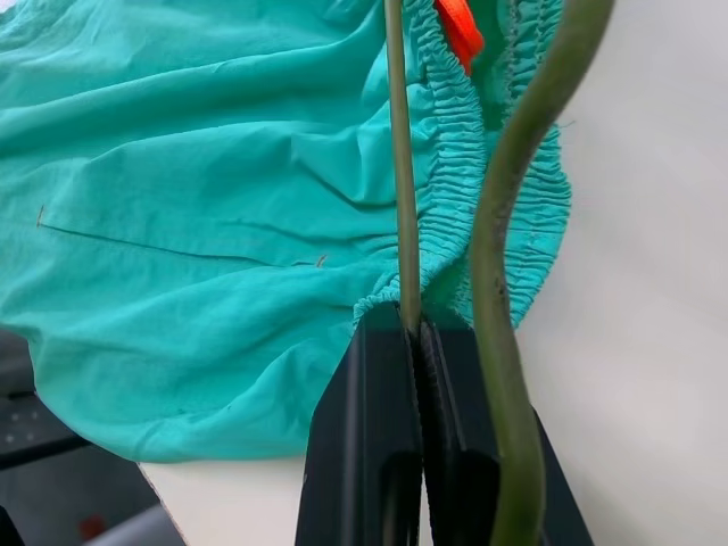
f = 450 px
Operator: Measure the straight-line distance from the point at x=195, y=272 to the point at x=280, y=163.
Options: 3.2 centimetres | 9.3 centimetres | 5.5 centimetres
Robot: 5.5 centimetres
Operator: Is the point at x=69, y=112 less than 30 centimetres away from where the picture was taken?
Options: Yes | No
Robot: Yes
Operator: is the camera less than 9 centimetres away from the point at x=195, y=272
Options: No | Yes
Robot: No
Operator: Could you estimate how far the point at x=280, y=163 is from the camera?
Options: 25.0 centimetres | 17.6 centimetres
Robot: 17.6 centimetres
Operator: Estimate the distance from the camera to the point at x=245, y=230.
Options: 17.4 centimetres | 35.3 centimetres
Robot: 17.4 centimetres
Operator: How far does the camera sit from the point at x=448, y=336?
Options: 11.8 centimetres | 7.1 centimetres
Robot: 7.1 centimetres
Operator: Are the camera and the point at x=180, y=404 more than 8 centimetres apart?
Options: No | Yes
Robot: Yes
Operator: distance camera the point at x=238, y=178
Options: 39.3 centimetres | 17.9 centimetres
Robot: 17.9 centimetres
